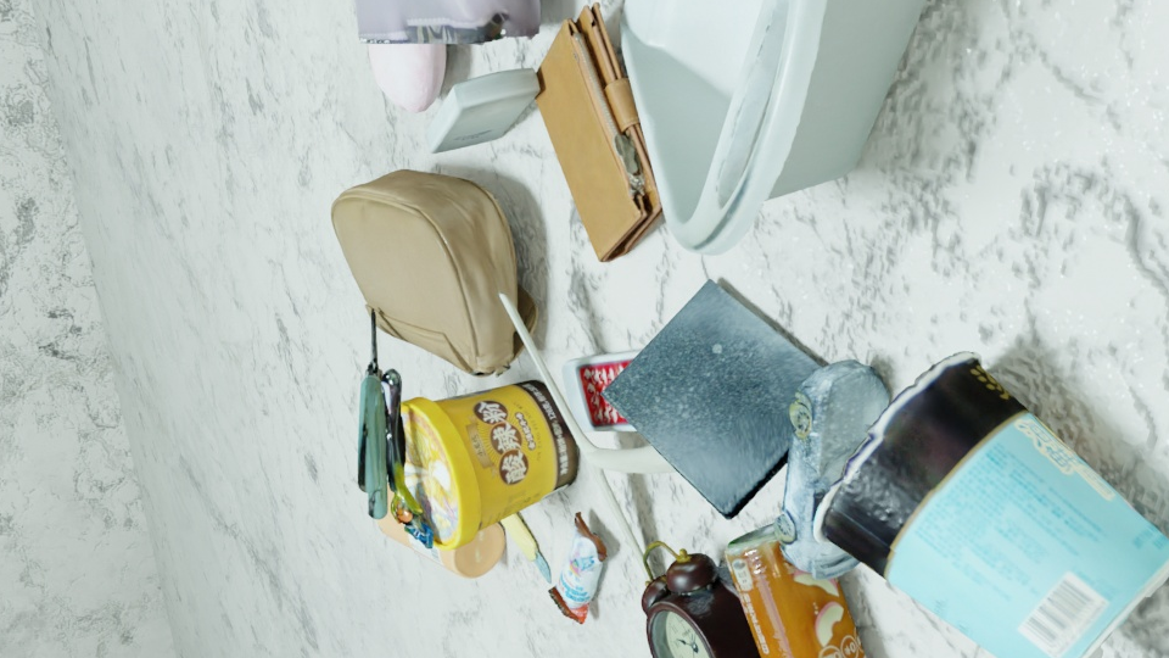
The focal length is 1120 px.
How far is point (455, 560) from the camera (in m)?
1.012
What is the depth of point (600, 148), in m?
0.678
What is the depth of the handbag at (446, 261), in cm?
87.7
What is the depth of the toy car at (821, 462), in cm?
58.6
